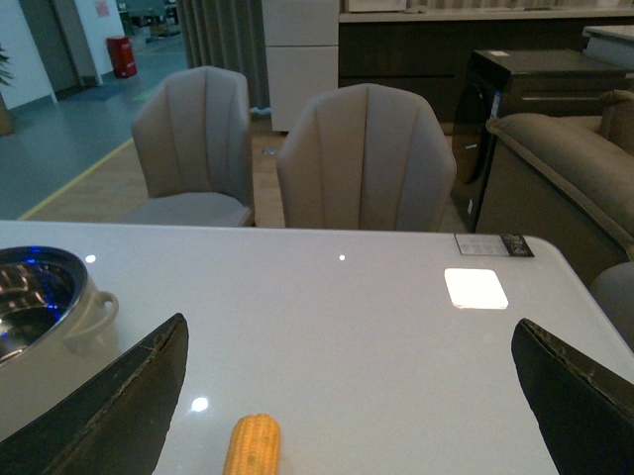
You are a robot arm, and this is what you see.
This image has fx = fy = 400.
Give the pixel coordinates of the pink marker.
No pink marker visible
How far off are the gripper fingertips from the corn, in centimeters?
33.4 cm
